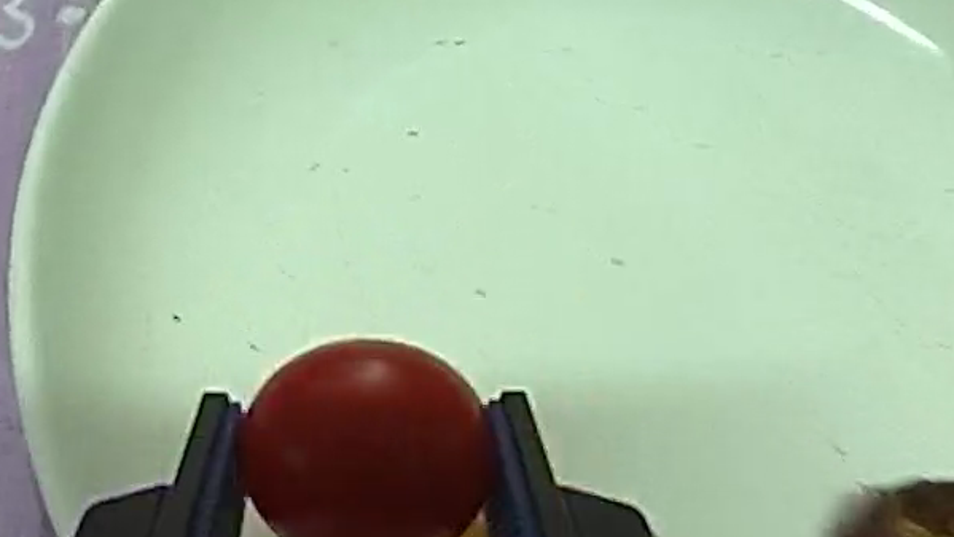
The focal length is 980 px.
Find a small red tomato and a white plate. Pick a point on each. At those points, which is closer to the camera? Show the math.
Small red tomato: at (362, 442), depth ≈ 11.0 cm
White plate: at (610, 112), depth ≈ 22.1 cm
Comparison: 11.0 < 22.1
Closer: small red tomato
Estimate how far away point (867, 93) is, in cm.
23.1
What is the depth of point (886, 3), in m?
0.237
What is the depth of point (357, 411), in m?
0.111
